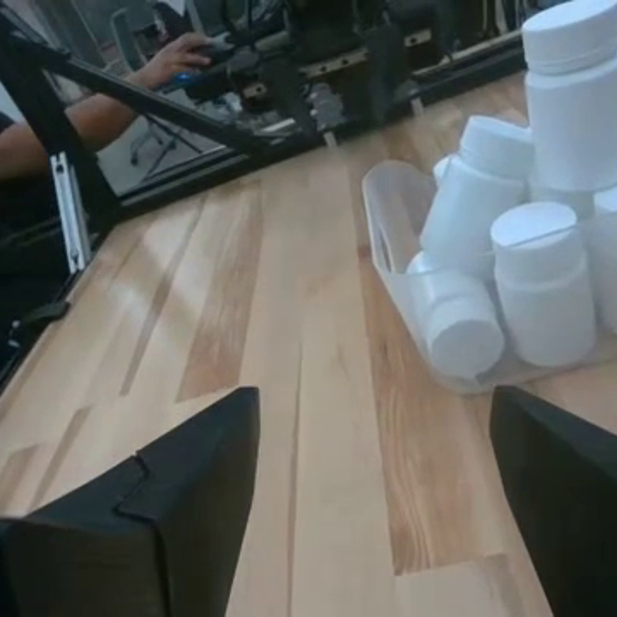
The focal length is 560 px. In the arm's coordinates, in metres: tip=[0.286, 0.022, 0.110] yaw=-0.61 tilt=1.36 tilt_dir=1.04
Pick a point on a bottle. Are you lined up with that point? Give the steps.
Bottle: at (580, 65)
Spot straight below the gripper: below the picture
Offset right in the picture ~ 0.094 m
Offset up in the picture ~ 0.150 m
Picture right, in the arm's axes = (cos(yaw), sin(yaw)) = (cos(-0.61), sin(-0.61)) = (0.820, -0.573)
Picture up, in the arm's axes = (-sin(yaw), cos(yaw)) = (0.573, 0.820)
Move = offset right * picture right + offset up * picture up = 0.094 * (0.820, -0.573) + 0.150 * (0.573, 0.820) = (0.163, 0.069) m
Target = tip + move = (0.286, 0.022) + (0.163, 0.069) = (0.449, 0.091) m
Distance to move = sqrt(0.163**2 + 0.069**2) = 0.177 m
Lined up (within 0.02 m)? 0.177 >= 0.02, so no
